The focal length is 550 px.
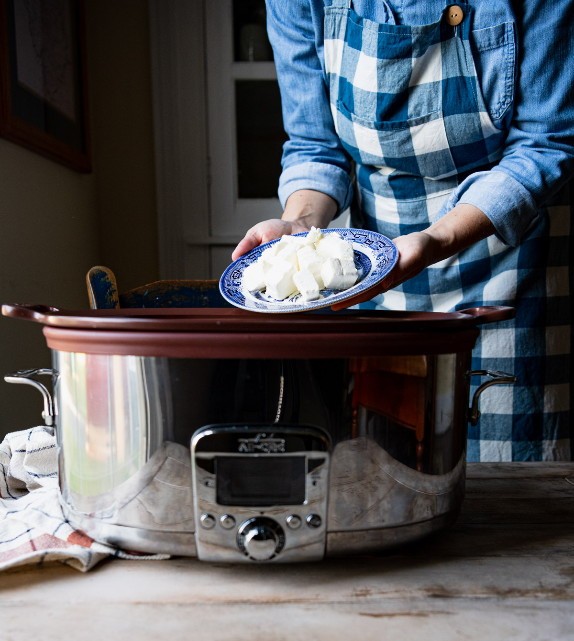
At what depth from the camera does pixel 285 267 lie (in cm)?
60

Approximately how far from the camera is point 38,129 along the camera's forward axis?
139 cm

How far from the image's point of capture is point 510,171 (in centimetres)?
81

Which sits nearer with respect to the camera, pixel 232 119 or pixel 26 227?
pixel 26 227

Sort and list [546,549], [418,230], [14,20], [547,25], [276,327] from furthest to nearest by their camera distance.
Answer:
[14,20] → [418,230] → [547,25] → [546,549] → [276,327]

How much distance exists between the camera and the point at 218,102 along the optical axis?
1920 millimetres

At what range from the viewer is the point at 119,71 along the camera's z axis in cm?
185

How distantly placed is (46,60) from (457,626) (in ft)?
5.27

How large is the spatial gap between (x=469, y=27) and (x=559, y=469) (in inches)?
26.3

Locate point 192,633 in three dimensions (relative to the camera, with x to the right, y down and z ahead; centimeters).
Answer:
(-7, 22, 39)

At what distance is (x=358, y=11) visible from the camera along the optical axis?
2.98 ft

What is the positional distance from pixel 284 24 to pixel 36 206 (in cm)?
81

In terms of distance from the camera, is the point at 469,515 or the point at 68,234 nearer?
the point at 469,515

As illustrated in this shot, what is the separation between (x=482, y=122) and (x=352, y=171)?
0.31m

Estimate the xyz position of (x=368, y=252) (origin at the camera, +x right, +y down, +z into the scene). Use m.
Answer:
(0.10, -0.08, 0.69)

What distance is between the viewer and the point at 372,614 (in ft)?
1.35

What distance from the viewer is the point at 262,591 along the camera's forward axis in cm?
44

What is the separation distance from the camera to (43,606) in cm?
42

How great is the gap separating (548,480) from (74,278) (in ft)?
4.69

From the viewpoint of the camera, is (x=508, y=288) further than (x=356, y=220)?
No

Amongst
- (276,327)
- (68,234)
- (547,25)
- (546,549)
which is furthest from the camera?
(68,234)

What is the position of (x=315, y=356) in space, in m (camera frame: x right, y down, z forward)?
(0.02, 0.03, 0.43)

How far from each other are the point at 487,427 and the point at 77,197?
1.38 metres
